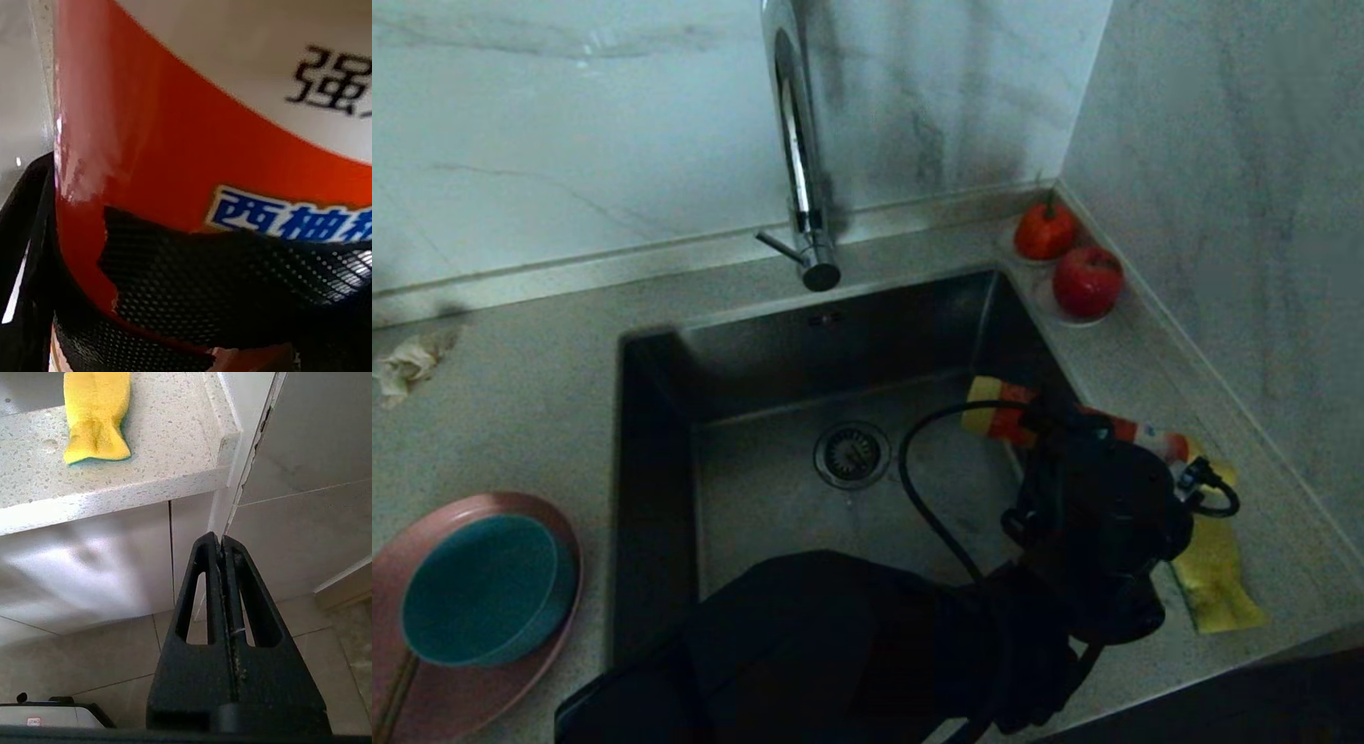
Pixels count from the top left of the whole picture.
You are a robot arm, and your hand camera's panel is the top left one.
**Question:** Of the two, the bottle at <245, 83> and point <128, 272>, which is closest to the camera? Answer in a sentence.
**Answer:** Of the bottle at <245, 83> and point <128, 272>, the camera is closer to the bottle at <245, 83>.

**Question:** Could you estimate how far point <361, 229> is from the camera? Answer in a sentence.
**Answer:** The depth at point <361, 229> is 6.9 centimetres.

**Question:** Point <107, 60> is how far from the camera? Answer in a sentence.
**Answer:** From the viewpoint of this photo, point <107, 60> is 6.0 centimetres away.

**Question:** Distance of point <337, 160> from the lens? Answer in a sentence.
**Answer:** From where the picture was taken, point <337, 160> is about 6.0 centimetres away.

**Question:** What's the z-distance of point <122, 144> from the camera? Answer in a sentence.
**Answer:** From where the picture was taken, point <122, 144> is about 6.6 centimetres away.

